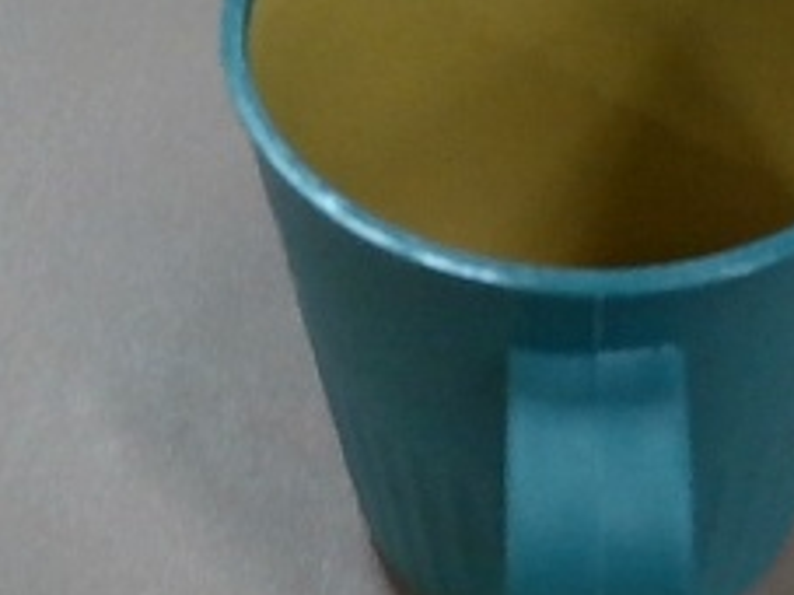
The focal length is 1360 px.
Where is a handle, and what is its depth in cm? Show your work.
Pixel: (596, 418)
Opposite edges: (508, 575), (694, 575)
Apparent span = 694 - 508 = 186 px
Physical span ≈ 1.8 cm
Distance from the camera = focal length * physical span / apparent span = 1360 * 1.8 / 186 = 13.2 cm
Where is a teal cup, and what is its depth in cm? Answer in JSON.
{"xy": [596, 61], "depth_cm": 21.2}
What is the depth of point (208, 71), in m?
0.28
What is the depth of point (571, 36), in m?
0.21
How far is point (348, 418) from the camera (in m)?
0.18
